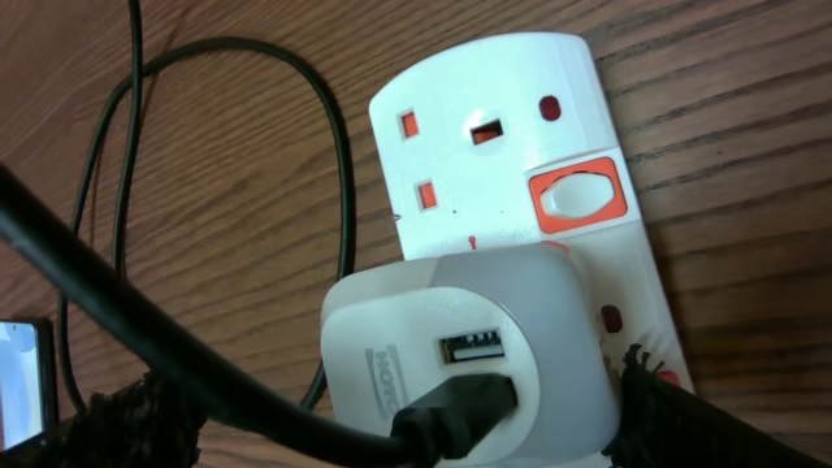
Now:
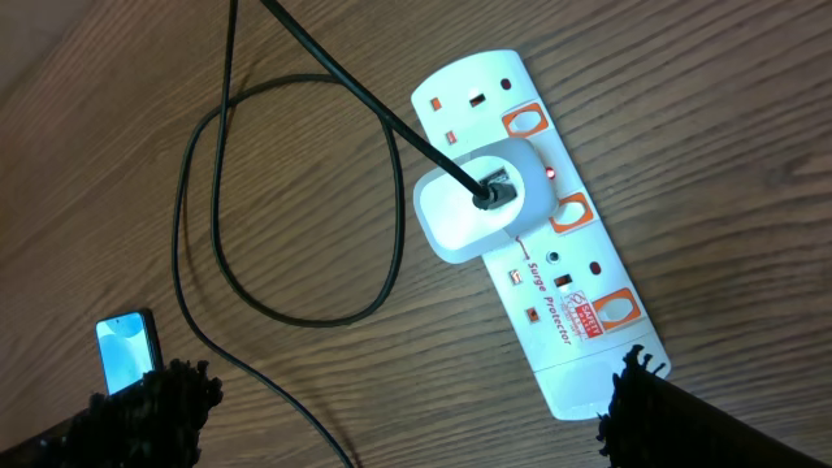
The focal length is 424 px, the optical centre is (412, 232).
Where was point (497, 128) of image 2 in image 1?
[516, 199]
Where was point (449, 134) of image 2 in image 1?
[424, 188]
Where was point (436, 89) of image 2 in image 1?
[415, 94]
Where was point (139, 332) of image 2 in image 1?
[32, 348]
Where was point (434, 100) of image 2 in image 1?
[408, 117]
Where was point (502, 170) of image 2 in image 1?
[494, 338]
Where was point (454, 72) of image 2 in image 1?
[457, 65]
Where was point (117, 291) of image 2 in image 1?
[24, 288]
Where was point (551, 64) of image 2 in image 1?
[656, 75]
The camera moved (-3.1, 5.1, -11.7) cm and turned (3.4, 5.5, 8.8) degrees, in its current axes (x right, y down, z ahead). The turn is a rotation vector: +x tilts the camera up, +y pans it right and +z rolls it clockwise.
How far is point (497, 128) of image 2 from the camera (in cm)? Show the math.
Same point in image 1: (516, 199)
Lens distortion: small
Corrected for the turn = (516, 199) rotated by (-3.4, -5.5, -8.8) degrees = (469, 212)
Parallax in y = 212 − 128 = 84 px
Pixels from centre = 212 − 232 = -20 px
Depth = (focal length × move down − pixels from centre × move ahead) ÷ parallax = (424 × 5.1 − (-20) × (-11.7)) ÷ 84 = (2162.4 − 234) ÷ 84 = 1928.4 ÷ 84 = 23.0 cm
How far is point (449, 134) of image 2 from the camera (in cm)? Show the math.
Same point in image 1: (424, 188)
Lens distortion: small
Corrected for the turn = (424, 188) rotated by (-3.4, -5.5, -8.8) degrees = (378, 215)
Parallax in y = 215 − 134 = 81 px
Pixels from centre = 215 − 232 = -17 px
Depth = (focal length × move down − pixels from centre × move ahead) ÷ parallax = (424 × 5.1 − (-17) × (-11.7)) ÷ 81 = (2162.4 − 198.9) ÷ 81 = 1963.5 ÷ 81 = 24.2 cm
